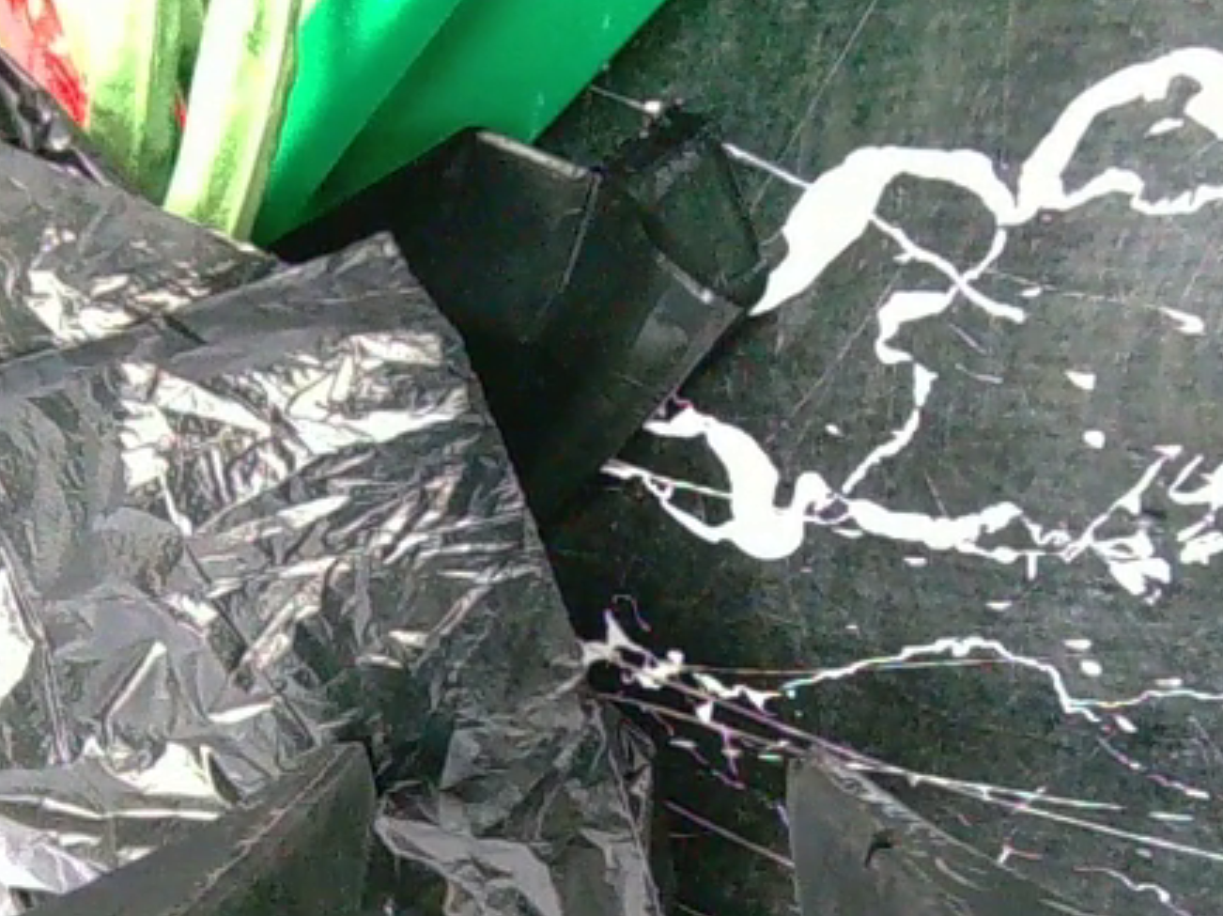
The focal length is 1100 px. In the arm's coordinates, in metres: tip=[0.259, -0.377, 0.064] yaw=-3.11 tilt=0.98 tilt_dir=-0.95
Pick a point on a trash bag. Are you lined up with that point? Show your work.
Trash bag: at (164, 497)
Going straight down, the gripper lands at: (767, 714)
Error right in the picture: about -0.041 m
Error up in the picture: about 0.035 m
Picture right, in the arm's axes = (cos(yaw), sin(yaw)) = (cos(-3.11), sin(-3.11)) = (-1.000, -0.032)
Picture up, in the arm's axes = (-sin(yaw), cos(yaw)) = (0.032, -1.000)
Move = error right * picture right + error up * picture up = -0.041 * (-1.000, -0.032) + 0.035 * (0.032, -1.000) = (0.042, -0.034) m
Target = tip + move = (0.259, -0.377) + (0.042, -0.034) = (0.301, -0.411) m
Length of the move = sqrt(0.042^2 + (-0.034)^2) = 0.054 m
Lined up (within 0.02 m)? 0.054 >= 0.02, so no
